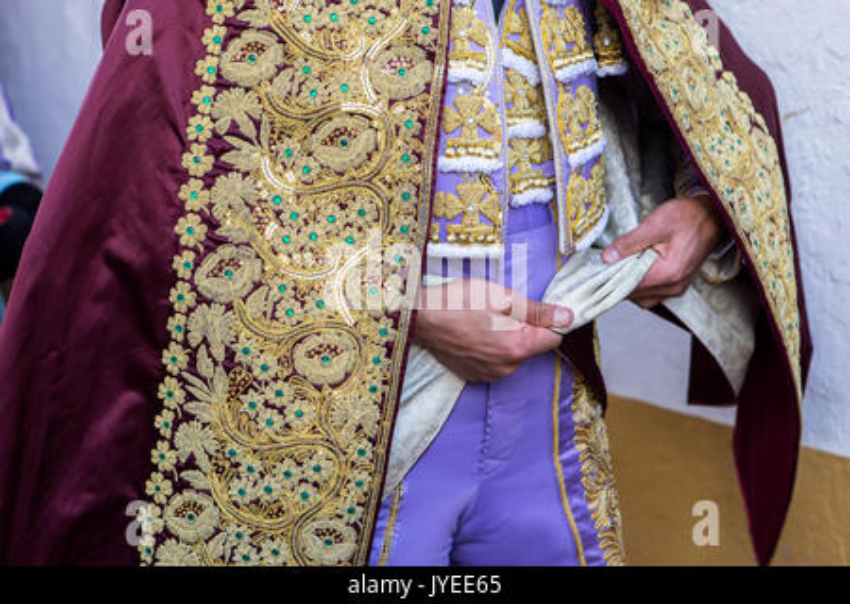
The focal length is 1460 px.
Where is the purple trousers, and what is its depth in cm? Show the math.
Position in the image: (503, 459)
Opposite edges: (473, 565), (548, 210)
Apparent span = sqrt((548 - 473)^2 + (565 - 210)^2) = 363 px
Actual span: about 42.0 cm
Depth = focal length * actual span / apparent span = 1460 * 42.0 / 363 = 168.9 cm
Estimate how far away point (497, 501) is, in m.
1.690
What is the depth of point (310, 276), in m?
1.534
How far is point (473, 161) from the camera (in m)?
1.564
